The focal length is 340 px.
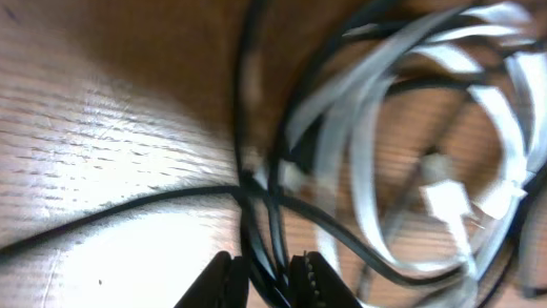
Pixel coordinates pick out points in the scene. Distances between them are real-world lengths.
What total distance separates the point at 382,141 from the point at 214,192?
0.225 ft

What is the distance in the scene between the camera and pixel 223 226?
13.4 cm

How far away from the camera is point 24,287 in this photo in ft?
0.394

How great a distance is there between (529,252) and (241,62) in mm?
222

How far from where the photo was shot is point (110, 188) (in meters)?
0.112

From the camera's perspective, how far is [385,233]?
0.164 meters

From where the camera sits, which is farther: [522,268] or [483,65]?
[522,268]

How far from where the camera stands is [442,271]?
0.634ft

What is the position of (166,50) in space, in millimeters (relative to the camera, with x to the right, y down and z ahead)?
(-31, -30, 98)

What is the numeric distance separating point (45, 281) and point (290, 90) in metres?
0.111

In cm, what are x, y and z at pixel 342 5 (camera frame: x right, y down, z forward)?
(2.2, -4.6, 10.6)

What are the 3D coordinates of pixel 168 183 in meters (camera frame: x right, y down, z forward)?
(-0.036, 0.010, 0.118)

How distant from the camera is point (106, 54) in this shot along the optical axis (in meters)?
0.093

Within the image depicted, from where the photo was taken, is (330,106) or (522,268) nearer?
(330,106)

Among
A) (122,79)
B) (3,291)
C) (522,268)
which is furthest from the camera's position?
(522,268)

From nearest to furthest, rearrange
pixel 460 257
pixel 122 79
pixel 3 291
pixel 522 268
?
pixel 122 79 → pixel 3 291 → pixel 460 257 → pixel 522 268

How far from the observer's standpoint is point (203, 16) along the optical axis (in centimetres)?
9.6

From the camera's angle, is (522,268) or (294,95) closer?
(294,95)

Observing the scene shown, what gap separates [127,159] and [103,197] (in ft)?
0.054

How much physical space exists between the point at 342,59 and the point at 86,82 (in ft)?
0.259

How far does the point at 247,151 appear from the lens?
12.1 cm

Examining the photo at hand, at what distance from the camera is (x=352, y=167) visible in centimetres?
13.8

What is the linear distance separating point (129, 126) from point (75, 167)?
22 millimetres
